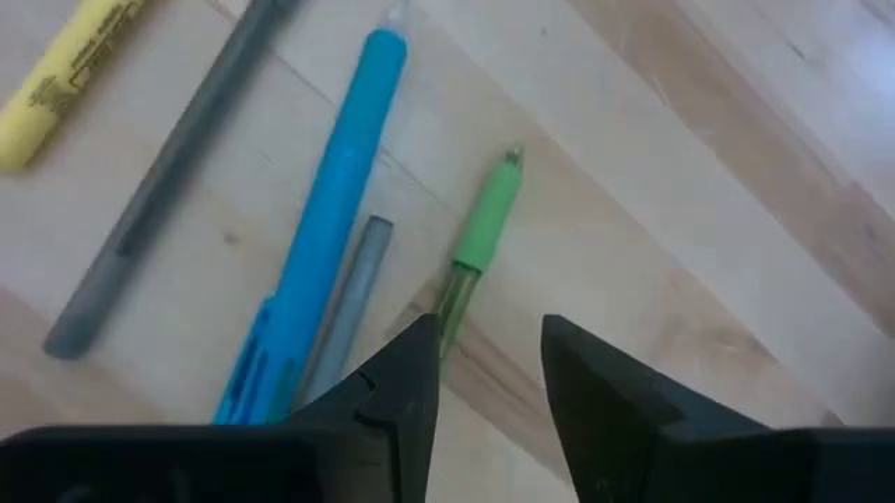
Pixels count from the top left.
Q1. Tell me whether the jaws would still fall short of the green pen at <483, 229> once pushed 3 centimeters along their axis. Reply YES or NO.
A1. YES

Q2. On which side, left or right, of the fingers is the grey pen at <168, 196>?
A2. Left

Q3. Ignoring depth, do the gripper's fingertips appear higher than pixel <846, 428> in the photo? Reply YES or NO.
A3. YES

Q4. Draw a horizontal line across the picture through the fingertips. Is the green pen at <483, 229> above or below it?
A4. Above

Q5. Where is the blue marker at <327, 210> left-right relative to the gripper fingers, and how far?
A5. Left 4.4 centimeters

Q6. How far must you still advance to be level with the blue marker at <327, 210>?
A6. 2.5 centimeters

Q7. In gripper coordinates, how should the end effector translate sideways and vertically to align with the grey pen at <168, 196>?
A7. Left 8.7 centimeters / up 2.7 centimeters

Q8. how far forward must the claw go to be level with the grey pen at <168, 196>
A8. 2.5 centimeters

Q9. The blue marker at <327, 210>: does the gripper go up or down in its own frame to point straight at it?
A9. Up

